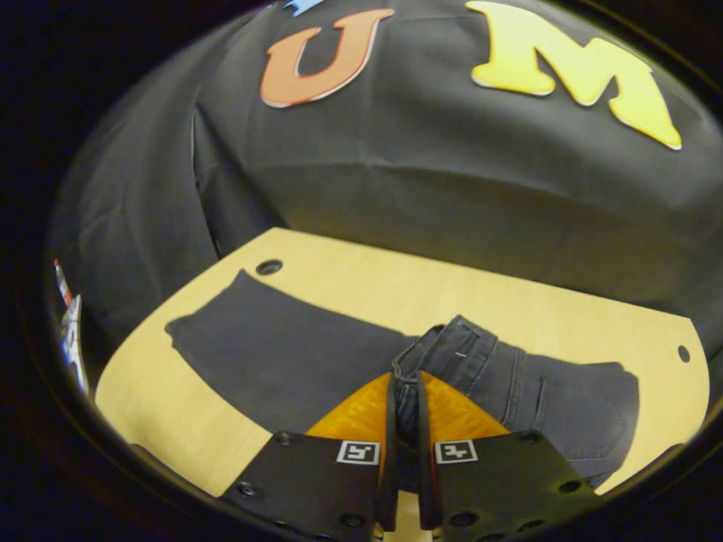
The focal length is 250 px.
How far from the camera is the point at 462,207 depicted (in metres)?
0.344

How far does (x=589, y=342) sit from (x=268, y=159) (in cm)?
66.5

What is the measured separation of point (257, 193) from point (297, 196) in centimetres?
10.8

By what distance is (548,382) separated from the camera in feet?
0.601

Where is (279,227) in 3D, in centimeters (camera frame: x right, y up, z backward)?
(-20.9, 12.1, -57.6)

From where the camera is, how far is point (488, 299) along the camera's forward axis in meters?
0.334

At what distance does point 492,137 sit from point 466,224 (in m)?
0.167

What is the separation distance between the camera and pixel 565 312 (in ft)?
0.933

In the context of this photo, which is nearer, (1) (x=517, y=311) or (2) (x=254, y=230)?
(1) (x=517, y=311)

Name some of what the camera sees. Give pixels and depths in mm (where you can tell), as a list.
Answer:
- waistband (459, 350)
- light wooden table (388, 282): 384 mm

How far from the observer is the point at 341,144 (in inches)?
14.45

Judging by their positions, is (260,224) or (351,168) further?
(260,224)

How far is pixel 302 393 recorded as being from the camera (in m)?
0.224

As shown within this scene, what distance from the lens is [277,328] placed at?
0.305 metres

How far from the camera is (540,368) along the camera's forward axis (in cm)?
20.1

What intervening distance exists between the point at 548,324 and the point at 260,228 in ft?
2.115

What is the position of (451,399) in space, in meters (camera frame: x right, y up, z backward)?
(0.041, -0.072, -0.098)

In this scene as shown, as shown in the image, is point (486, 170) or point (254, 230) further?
point (254, 230)
